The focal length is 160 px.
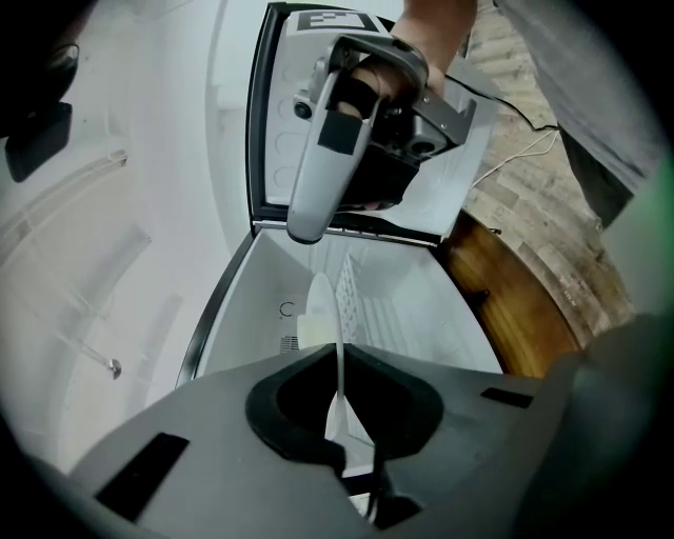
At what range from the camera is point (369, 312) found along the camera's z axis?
48.5 cm

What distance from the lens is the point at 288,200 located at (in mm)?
298

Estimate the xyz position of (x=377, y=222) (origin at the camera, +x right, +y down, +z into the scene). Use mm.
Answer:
(93, -106, 352)

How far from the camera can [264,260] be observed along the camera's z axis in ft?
1.105

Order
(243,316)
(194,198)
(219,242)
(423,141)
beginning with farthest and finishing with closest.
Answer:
1. (219,242)
2. (194,198)
3. (243,316)
4. (423,141)

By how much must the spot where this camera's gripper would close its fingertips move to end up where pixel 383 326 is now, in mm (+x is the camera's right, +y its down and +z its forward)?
(135, 124, 349)

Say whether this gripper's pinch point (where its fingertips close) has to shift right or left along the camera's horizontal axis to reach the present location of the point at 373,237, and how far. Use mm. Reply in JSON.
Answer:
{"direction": "right", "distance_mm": 82}

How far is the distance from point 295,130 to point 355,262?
1.047 feet

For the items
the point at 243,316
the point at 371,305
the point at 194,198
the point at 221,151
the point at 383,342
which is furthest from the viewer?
the point at 194,198

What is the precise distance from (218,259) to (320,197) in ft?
10.448

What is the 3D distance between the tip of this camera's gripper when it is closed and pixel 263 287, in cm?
27.5

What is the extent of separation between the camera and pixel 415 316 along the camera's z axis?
426mm

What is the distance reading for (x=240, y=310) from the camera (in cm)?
21.9

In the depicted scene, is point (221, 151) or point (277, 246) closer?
point (277, 246)

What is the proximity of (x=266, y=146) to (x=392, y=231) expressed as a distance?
32.3 cm

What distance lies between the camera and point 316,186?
7.7cm

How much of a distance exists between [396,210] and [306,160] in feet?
0.999

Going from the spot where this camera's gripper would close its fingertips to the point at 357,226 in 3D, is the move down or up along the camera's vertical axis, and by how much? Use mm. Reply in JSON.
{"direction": "up", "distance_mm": 149}

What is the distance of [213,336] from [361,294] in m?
0.416

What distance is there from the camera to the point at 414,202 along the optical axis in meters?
0.326

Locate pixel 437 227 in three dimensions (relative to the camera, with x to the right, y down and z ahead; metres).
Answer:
(0.252, -0.102, 0.354)

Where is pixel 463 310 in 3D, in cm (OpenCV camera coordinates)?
(27.2, 8.9, 28.3)

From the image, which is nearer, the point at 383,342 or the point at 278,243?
the point at 278,243

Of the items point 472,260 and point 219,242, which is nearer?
point 472,260

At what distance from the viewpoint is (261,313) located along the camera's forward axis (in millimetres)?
307

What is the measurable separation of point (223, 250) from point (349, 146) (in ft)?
9.854

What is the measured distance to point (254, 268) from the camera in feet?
0.926
